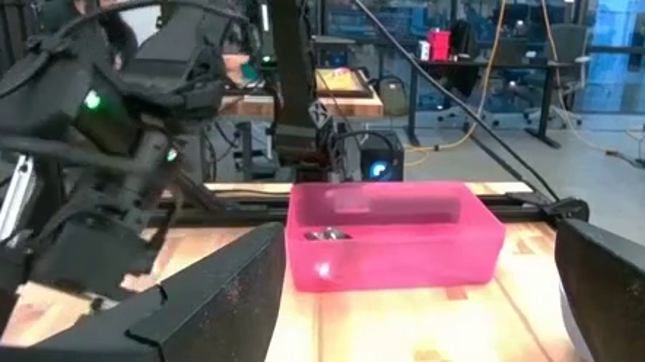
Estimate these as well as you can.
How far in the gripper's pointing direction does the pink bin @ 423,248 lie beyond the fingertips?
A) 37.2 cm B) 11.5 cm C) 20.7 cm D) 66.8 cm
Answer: A
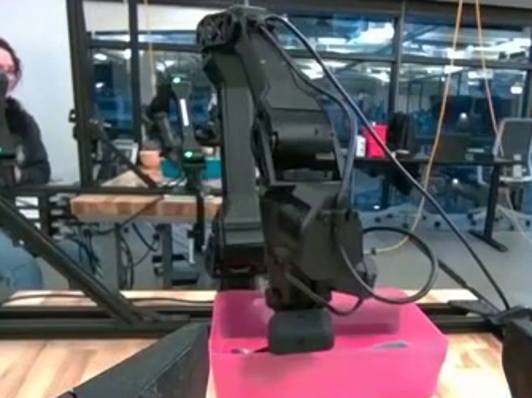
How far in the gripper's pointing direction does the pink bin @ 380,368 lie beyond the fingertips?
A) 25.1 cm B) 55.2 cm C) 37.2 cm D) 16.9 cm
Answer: C
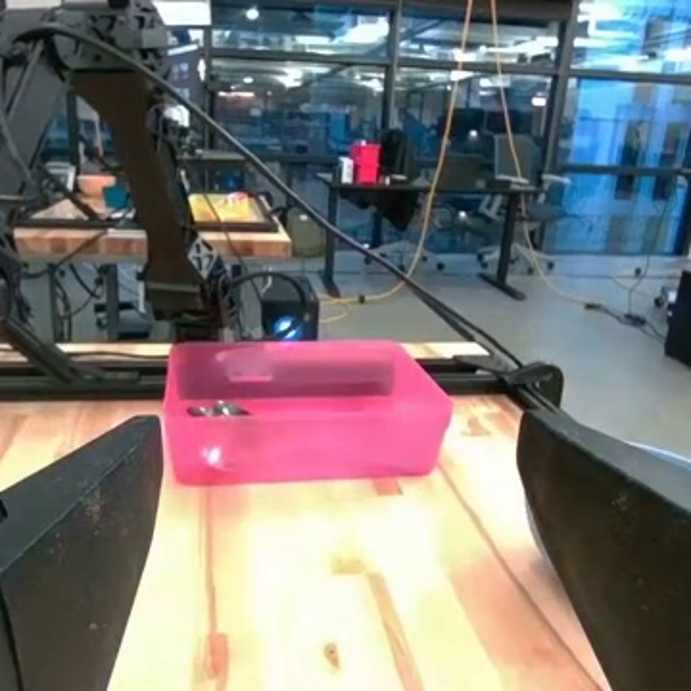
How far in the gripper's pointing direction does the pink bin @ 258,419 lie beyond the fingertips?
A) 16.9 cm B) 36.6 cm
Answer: B
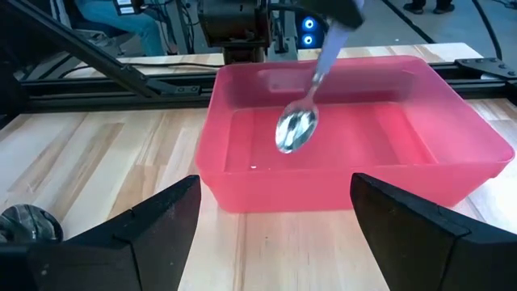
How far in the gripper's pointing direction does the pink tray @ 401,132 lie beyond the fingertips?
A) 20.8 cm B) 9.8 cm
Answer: A
